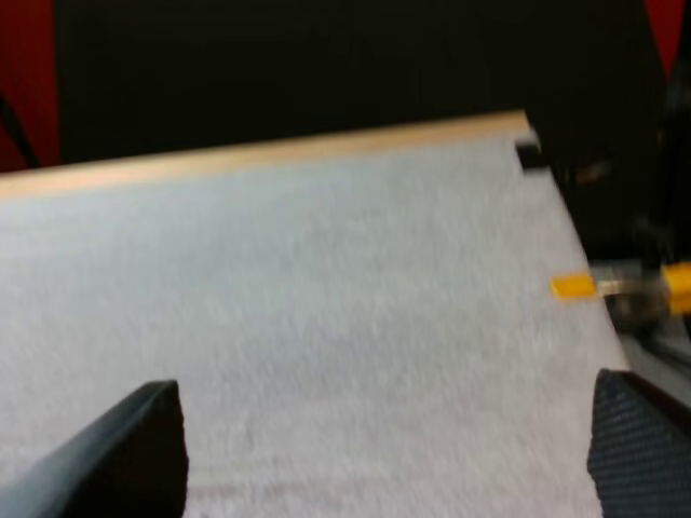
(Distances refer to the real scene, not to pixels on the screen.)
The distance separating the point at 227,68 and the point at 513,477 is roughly 94 centimeters.
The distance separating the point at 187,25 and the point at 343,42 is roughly 27 centimeters.
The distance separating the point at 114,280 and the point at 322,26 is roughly 63 centimeters.
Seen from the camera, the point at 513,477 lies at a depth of 44 centimeters.
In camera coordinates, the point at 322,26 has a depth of 112 centimeters.
